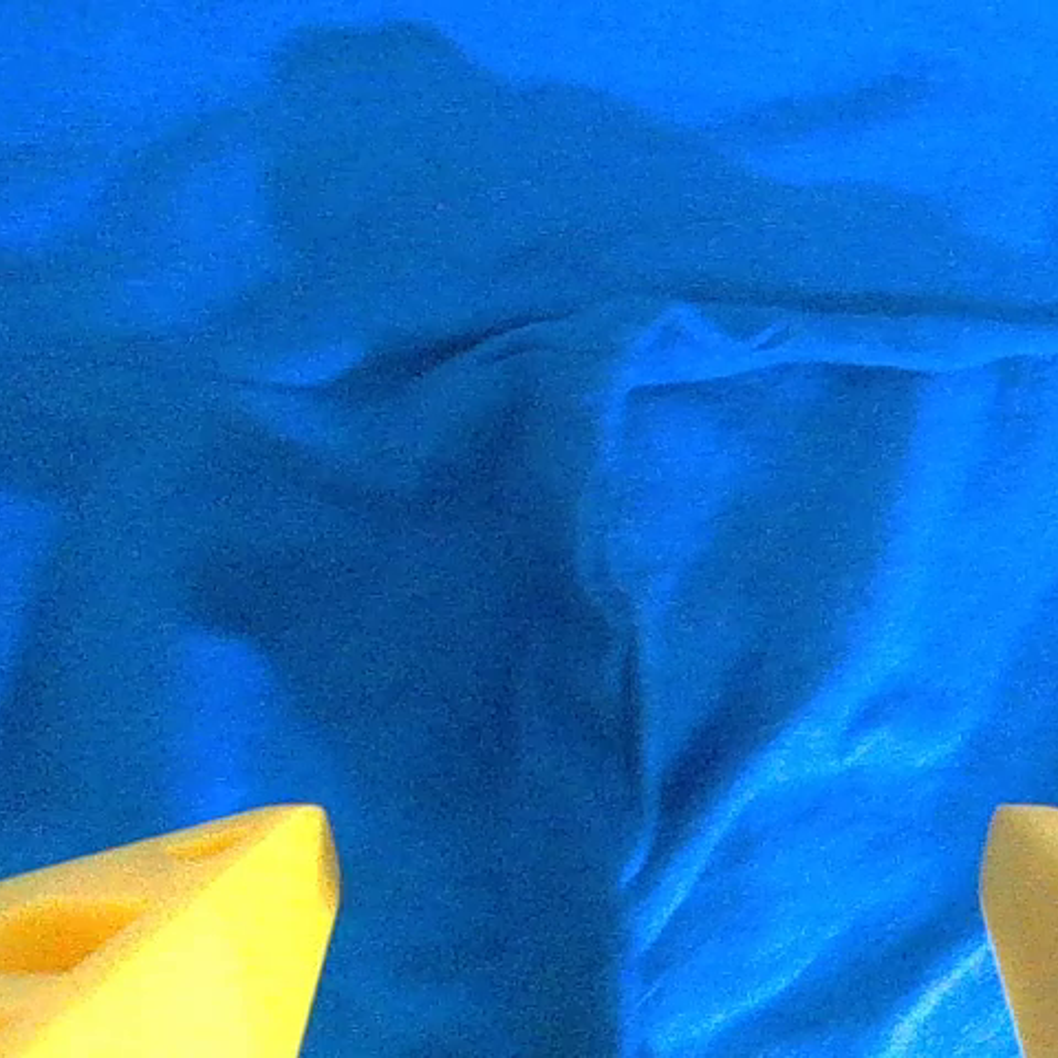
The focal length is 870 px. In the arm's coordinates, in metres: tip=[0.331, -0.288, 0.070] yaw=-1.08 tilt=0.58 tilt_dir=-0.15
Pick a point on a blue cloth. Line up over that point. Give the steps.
Blue cloth: at (642, 497)
Where the gripper would land: (559, 762)
Offset right in the picture: about 0.015 m
Offset up in the picture: about 0.041 m
Picture right, in the arm's axes = (cos(yaw), sin(yaw)) = (cos(-1.08), sin(-1.08)) = (0.471, -0.882)
Picture up, in the arm's axes = (-sin(yaw), cos(yaw)) = (0.882, 0.471)
Move = offset right * picture right + offset up * picture up = 0.015 * (0.471, -0.882) + 0.041 * (0.882, 0.471) = (0.043, 0.006) m
Goal = tip + move = (0.331, -0.288) + (0.043, 0.006) = (0.374, -0.282) m
Distance to move = sqrt(0.043^2 + 0.006^2) = 0.043 m
Lined up before moving (within 0.02 m)? 0.043 >= 0.02, so no
